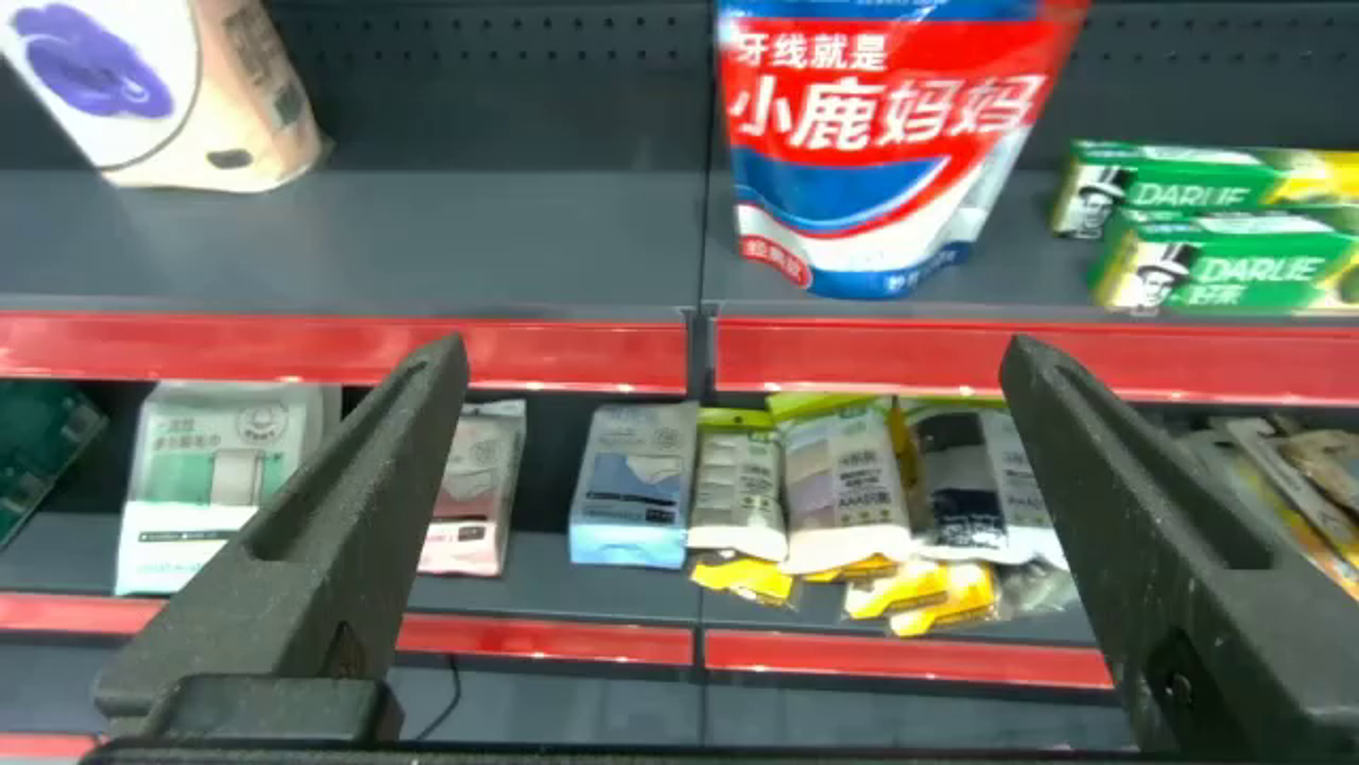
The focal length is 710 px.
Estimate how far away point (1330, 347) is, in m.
0.36
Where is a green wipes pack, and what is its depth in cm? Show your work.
Location: (1266, 262)
Edges: (1224, 213), (1224, 313)
Size in pixels = 313 − 213 = 100 px
Actual size ≈ 5.1 cm
Depth = focal length × actual size / size in pixels = 710 × 5.1 / 100 = 36.2 cm
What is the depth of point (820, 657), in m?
0.70
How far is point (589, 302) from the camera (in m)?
0.39
